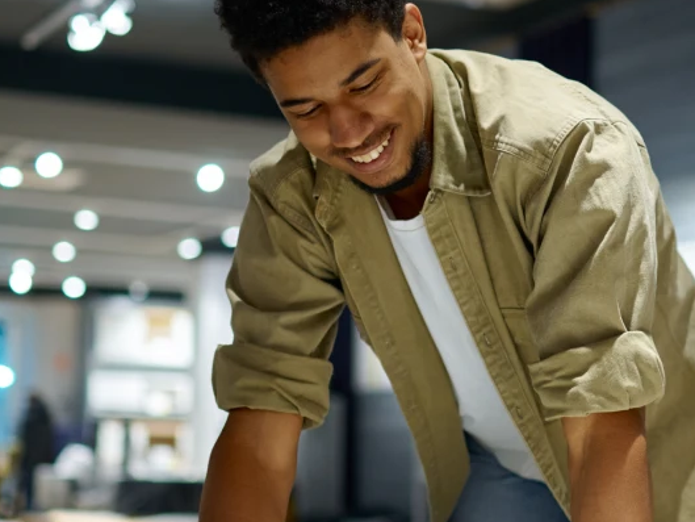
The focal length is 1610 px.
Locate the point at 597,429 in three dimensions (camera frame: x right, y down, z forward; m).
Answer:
(0.23, 0.16, 1.51)

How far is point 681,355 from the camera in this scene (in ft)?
5.81

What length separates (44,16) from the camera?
848 cm

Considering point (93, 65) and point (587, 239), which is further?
point (93, 65)

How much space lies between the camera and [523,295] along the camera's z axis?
170 cm

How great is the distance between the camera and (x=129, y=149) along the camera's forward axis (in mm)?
10753

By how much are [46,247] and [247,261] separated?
14.8m

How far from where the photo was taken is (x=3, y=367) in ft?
70.0

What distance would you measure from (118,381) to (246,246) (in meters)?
19.2

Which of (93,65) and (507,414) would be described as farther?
(93,65)

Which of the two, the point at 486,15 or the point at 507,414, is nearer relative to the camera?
the point at 507,414

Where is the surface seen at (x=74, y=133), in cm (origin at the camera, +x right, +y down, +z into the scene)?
(-172, -80, 1026)

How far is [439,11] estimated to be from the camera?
848 cm

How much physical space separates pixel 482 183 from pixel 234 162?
9.66 meters

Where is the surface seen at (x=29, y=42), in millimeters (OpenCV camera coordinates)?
(-1741, -1194, 8944)

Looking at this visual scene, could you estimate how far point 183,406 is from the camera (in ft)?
68.9

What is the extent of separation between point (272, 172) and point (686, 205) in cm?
593

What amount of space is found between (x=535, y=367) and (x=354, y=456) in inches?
349

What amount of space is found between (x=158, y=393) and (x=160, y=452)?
79 centimetres

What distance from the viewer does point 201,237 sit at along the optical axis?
50.9 feet

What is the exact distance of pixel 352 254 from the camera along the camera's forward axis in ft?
5.80
